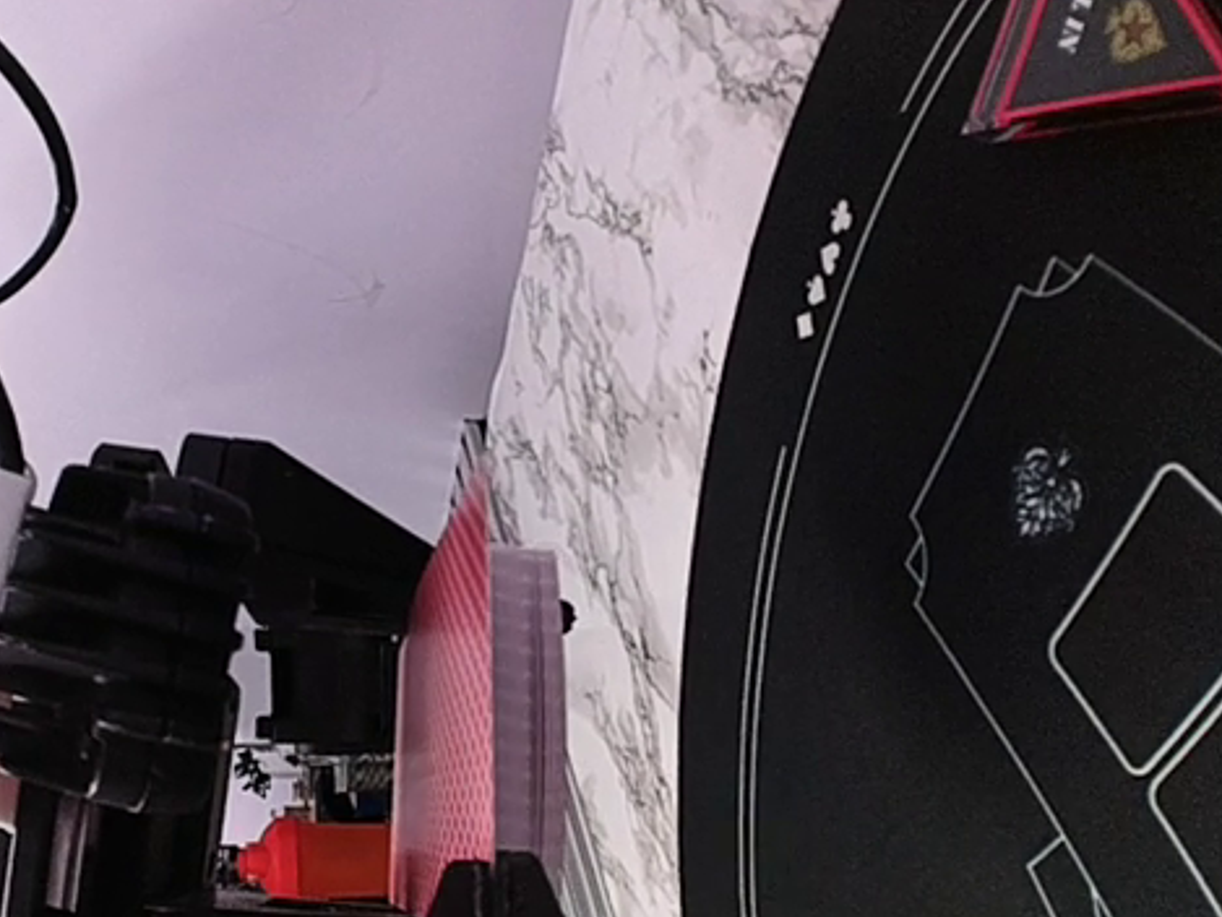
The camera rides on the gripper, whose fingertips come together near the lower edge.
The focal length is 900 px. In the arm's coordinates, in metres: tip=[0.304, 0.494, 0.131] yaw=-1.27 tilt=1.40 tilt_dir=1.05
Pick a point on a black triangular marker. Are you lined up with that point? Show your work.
Black triangular marker: at (1111, 35)
Spot straight below the gripper: (1132, 785)
Error right in the picture ~ 0.042 m (measured parallel to the ground, though from here the point appears left of the landing spot)
Error up in the picture ~ 0.124 m
Picture right, in the arm's axes = (cos(yaw), sin(yaw)) = (cos(-1.27), sin(-1.27)) = (0.296, -0.955)
Picture up, in the arm's axes = (-sin(yaw), cos(yaw)) = (0.955, 0.296)
Move = error right * picture right + error up * picture up = 0.042 * (0.296, -0.955) + 0.124 * (0.955, 0.296) = (0.131, -0.003) m
Goal = tip + move = (0.304, 0.494) + (0.131, -0.003) = (0.435, 0.491) m
Length of the move = sqrt(0.131**2 + (-0.003)**2) = 0.131 m
Lined up (within 0.02 m)? 0.131 >= 0.02, so no
